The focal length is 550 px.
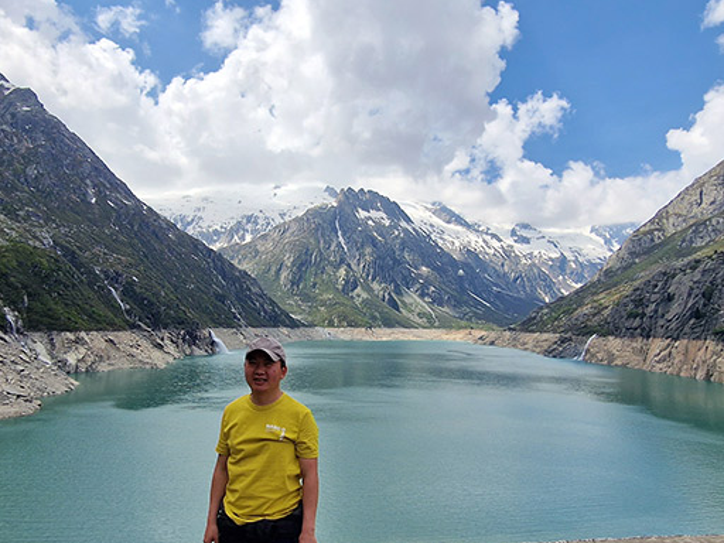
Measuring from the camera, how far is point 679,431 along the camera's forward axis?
200 feet

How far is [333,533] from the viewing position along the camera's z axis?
27.2m

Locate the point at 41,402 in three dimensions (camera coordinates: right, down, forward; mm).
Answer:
(-38009, 15451, 61011)

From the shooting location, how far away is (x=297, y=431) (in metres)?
5.96

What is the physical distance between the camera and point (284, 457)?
5.90 metres

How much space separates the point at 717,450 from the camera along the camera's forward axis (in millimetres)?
52030

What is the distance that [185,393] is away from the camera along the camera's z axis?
76724 mm

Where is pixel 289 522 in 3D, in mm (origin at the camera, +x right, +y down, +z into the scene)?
(-833, 2754, 5850)

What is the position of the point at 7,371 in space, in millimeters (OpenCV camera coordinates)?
(-43653, 12250, 63226)

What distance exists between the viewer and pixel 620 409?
253 feet

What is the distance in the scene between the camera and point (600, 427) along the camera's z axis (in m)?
62.8

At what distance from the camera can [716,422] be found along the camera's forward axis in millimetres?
67929
